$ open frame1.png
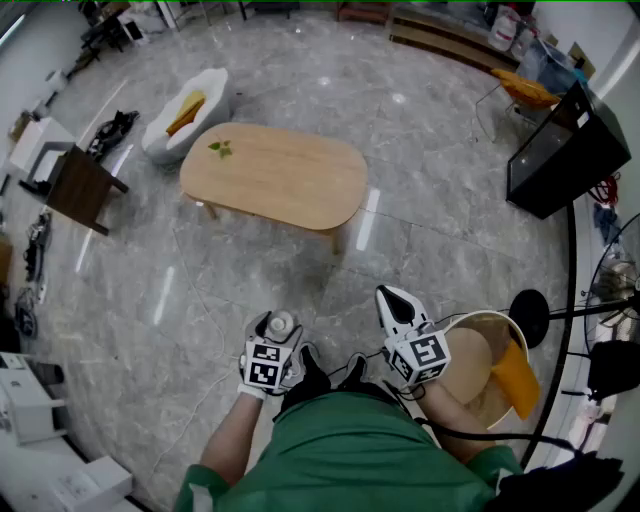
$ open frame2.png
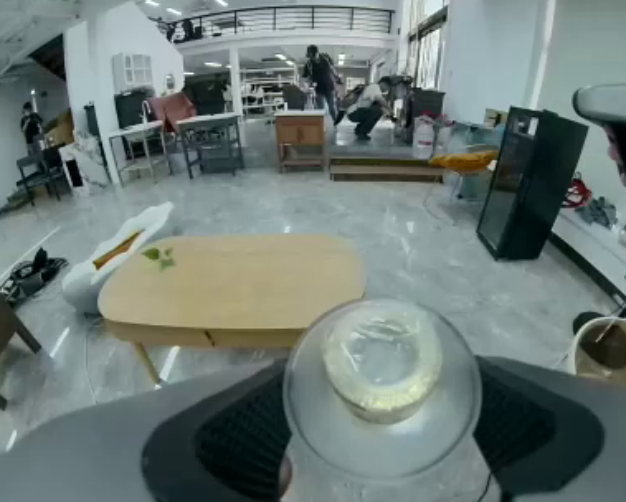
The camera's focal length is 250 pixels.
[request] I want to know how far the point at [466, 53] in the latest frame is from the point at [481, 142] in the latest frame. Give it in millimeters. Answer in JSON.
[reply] {"value_mm": 2069}
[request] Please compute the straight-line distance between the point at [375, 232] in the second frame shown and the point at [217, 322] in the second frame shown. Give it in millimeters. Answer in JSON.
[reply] {"value_mm": 1564}
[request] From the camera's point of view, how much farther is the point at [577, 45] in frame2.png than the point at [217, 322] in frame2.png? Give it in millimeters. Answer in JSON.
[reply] {"value_mm": 294}
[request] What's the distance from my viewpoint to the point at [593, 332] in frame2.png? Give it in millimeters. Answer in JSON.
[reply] {"value_mm": 513}
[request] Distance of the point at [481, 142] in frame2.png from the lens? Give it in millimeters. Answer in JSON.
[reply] {"value_mm": 2117}
